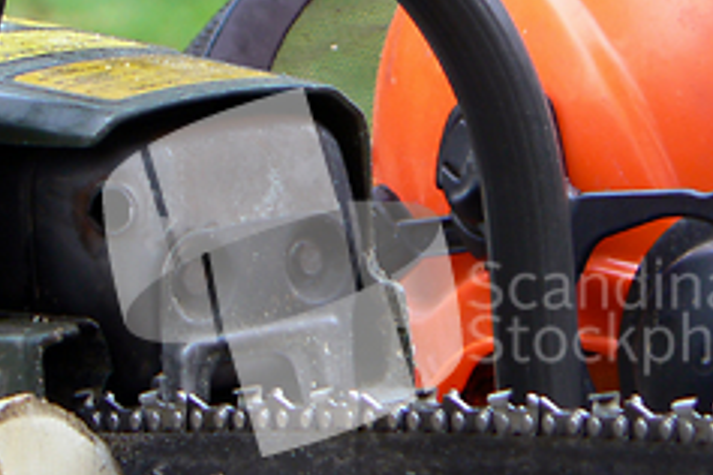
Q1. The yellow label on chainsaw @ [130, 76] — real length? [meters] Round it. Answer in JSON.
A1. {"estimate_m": 0.10}

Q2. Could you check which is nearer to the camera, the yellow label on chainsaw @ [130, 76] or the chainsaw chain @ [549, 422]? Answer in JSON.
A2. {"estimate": "chainsaw chain"}

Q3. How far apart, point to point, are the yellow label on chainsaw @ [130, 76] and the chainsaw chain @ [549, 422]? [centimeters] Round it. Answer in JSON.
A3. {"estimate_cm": 28}

